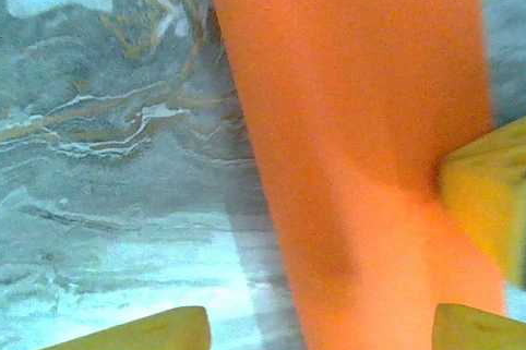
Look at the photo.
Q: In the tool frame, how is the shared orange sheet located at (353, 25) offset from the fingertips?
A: 0.4 in to the right, 2.2 in up and 2.1 in forward.
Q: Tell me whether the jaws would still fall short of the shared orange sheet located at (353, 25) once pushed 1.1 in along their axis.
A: Yes.
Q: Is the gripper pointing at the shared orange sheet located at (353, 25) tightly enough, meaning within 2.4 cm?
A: No.
